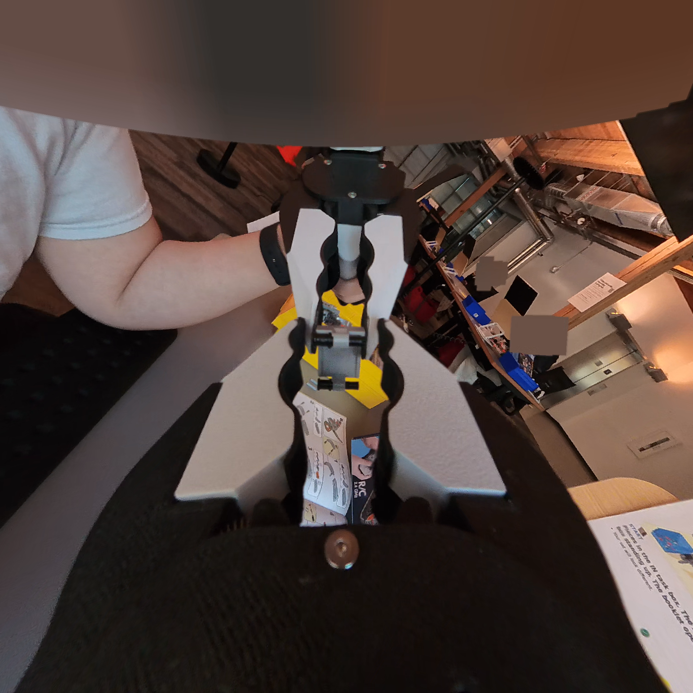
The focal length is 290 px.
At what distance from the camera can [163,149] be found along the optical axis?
222.6 cm

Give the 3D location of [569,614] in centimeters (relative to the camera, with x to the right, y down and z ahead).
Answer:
(3.3, 4.0, 4.3)

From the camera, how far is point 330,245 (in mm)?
188

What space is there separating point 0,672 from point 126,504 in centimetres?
27.2

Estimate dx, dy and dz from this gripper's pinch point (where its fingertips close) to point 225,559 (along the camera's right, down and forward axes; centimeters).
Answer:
(-1.9, 4.9, -10.4)

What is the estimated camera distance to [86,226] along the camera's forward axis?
0.27 metres

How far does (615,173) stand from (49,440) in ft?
22.27

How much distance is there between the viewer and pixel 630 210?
11.788 ft

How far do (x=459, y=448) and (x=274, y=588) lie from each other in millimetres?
49

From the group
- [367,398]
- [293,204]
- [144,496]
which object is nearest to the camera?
[144,496]

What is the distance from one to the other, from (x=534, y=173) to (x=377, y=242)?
3366 mm

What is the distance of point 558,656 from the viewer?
39mm

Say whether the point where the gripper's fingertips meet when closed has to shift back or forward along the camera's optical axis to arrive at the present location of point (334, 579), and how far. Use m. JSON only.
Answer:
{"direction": "back", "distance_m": 0.106}

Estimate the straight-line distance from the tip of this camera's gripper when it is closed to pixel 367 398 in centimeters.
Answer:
49.3

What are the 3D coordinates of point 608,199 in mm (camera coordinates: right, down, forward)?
(3553, -1991, 3945)

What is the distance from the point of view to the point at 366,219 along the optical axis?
0.21 meters

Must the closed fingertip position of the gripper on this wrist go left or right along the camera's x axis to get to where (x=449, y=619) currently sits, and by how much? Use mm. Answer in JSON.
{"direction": "right", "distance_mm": 17}

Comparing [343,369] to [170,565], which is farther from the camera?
[343,369]

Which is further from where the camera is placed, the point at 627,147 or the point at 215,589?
the point at 627,147

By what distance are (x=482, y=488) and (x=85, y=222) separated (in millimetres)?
367

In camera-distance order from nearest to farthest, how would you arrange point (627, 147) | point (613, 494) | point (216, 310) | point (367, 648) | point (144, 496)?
1. point (367, 648)
2. point (144, 496)
3. point (216, 310)
4. point (613, 494)
5. point (627, 147)

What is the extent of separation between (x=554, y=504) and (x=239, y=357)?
1.552ft

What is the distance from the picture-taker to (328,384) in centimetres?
15.9

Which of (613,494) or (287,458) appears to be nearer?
(287,458)

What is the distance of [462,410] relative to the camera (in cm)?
8.3

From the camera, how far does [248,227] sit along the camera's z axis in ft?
5.83

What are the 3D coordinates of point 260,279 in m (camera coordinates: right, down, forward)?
(-0.092, -0.072, 0.310)
